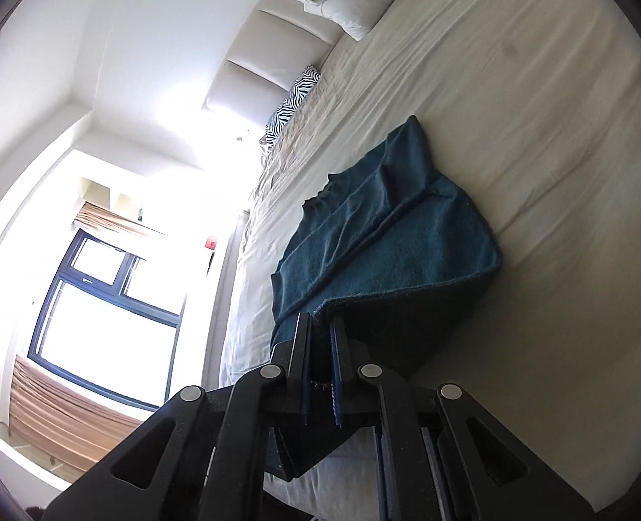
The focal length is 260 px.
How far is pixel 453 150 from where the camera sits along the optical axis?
29.3cm

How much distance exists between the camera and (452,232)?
9.93 inches

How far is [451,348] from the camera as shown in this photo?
21.8 centimetres

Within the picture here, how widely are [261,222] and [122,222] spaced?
2.466 meters

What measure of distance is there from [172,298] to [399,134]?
2.953 meters

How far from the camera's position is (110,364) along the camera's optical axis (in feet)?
6.012

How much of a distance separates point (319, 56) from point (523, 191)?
5.554ft

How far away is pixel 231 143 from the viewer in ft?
7.045

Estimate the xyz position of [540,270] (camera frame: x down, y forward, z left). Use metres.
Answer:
(0.010, 0.162, -0.187)

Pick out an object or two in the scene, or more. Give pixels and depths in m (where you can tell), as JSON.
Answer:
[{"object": "bright window", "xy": [100, 302]}, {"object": "garment", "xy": [394, 243], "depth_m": 0.342}]

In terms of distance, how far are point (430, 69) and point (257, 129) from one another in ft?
5.727

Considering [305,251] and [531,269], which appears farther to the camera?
[305,251]

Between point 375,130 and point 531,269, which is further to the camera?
point 375,130

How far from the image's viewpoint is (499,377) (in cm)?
16.6

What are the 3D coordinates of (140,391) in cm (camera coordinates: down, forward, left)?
(135.0, 191.9, 181.8)

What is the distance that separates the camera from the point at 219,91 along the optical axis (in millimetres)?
1563

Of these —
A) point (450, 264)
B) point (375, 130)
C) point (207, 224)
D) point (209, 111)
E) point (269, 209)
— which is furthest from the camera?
point (207, 224)

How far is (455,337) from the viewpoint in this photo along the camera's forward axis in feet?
0.715
